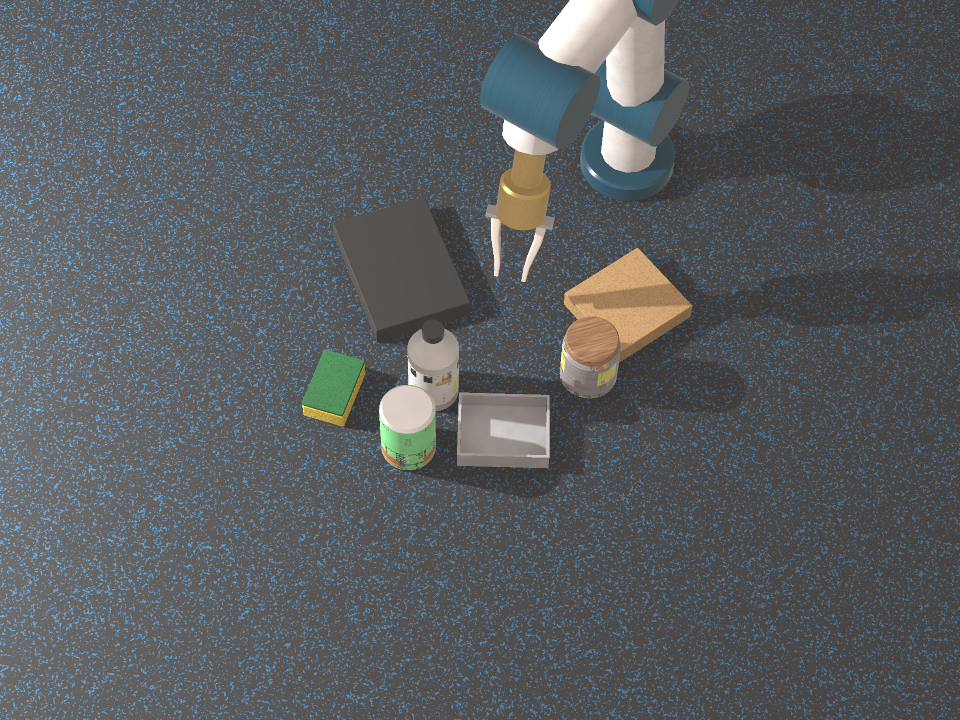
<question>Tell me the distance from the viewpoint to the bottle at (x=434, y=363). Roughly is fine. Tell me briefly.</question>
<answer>2.6 metres or so.</answer>
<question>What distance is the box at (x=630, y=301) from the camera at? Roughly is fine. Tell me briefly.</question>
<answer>Estimated at 2.8 metres.</answer>
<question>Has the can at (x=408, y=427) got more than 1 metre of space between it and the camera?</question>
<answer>Yes.</answer>
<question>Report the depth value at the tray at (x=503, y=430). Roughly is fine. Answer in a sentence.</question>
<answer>The tray at (x=503, y=430) sits about 2.7 metres away.</answer>
